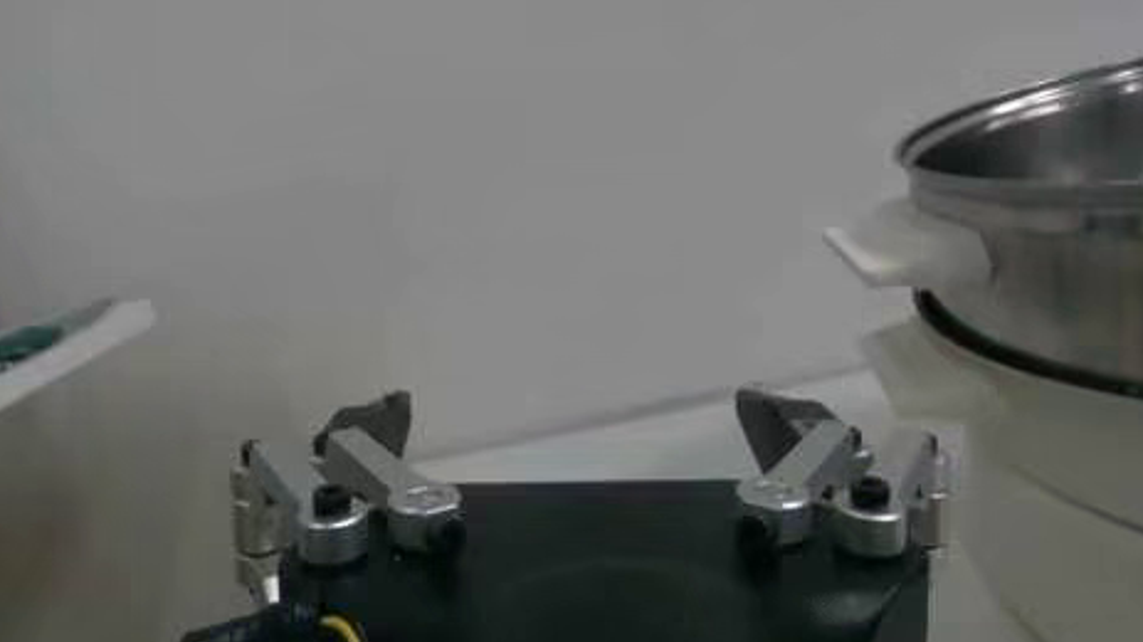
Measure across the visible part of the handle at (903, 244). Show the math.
Physical size: about 6.5 cm
Opposite edges: (828, 244), (983, 244)
Size in pixels = 983 - 828 = 155 px
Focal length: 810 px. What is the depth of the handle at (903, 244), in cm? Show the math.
Distance from the camera = focal length * physical size / size in pixels = 810 * 6.5 / 155 = 34.0 cm
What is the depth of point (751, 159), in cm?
65.0
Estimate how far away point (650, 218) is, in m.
0.669
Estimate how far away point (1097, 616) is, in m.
0.305
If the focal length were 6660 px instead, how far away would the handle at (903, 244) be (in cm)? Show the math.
Distance from the camera = focal length * physical size / size in pixels = 6660 * 6.5 / 155 = 279.3 cm
